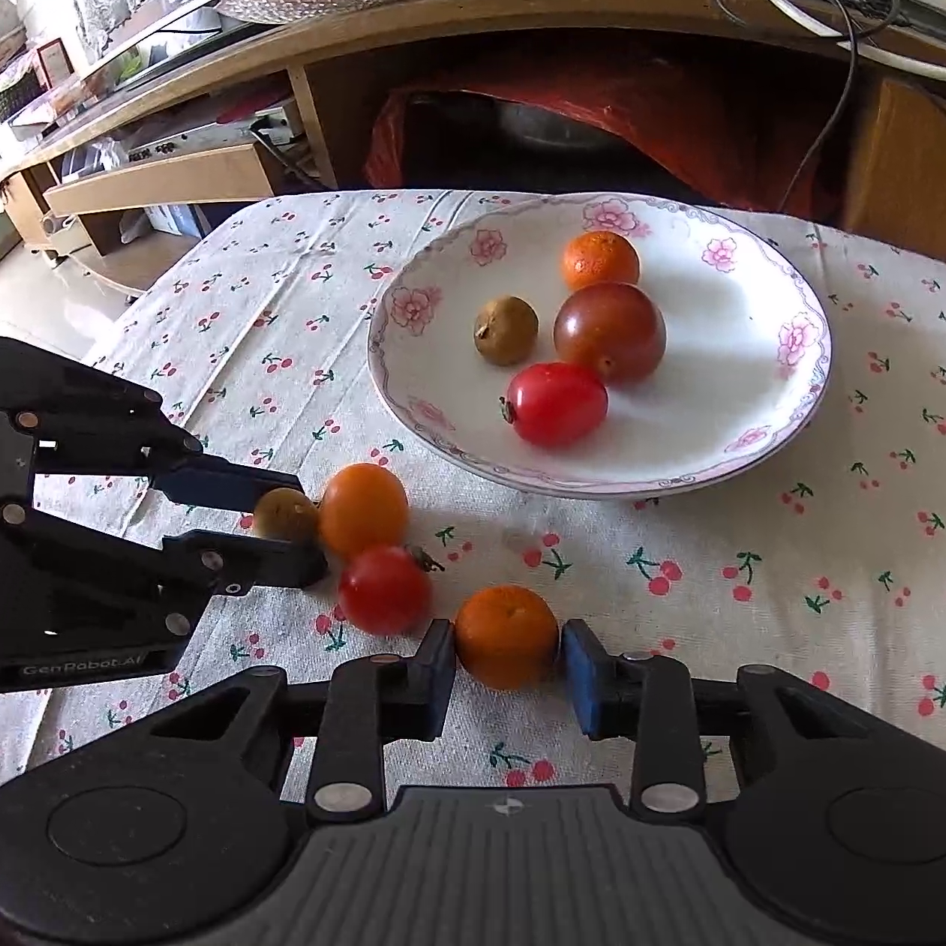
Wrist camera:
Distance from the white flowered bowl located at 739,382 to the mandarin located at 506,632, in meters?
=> 0.136 meters
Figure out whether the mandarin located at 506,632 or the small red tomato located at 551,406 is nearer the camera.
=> the mandarin
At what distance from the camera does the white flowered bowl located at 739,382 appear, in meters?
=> 0.201 meters
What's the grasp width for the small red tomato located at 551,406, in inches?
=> 1.3 inches
